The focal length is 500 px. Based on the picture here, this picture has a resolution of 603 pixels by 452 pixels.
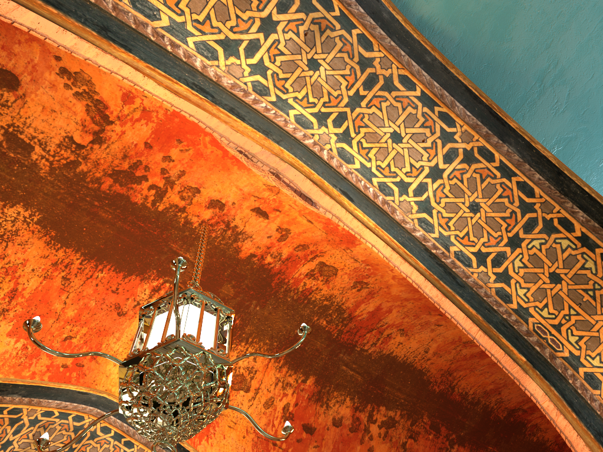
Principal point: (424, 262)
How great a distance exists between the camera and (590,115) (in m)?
3.79

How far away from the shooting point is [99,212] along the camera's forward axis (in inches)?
147

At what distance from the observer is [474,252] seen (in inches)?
131

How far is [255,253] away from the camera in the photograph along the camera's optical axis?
4287 mm

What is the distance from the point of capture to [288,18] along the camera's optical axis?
2697mm

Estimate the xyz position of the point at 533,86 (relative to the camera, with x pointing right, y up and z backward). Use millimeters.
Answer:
(762, 1239, -3545)

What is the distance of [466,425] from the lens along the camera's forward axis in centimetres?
591

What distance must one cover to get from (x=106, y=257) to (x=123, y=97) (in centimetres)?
124

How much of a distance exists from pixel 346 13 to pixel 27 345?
2.93m

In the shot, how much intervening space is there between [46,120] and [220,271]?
1.59 metres

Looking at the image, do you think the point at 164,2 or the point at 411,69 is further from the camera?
the point at 411,69

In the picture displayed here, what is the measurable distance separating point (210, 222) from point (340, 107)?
162 cm

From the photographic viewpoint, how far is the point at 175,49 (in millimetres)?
2457

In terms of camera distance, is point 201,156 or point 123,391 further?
point 201,156

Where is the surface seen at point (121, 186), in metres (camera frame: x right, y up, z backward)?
(-2.27, 0.57, -3.75)

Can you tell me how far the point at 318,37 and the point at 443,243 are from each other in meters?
1.46

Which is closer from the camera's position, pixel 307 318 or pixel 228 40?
pixel 228 40

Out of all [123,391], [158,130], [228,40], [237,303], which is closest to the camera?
[123,391]

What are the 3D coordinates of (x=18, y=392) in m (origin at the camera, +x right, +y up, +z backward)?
(-2.55, -0.83, -3.18)

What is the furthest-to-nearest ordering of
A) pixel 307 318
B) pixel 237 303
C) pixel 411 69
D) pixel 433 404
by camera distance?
pixel 433 404, pixel 307 318, pixel 237 303, pixel 411 69

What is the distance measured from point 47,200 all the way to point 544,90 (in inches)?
143

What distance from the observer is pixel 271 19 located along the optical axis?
8.69 ft

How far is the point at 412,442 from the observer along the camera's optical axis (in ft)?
17.7
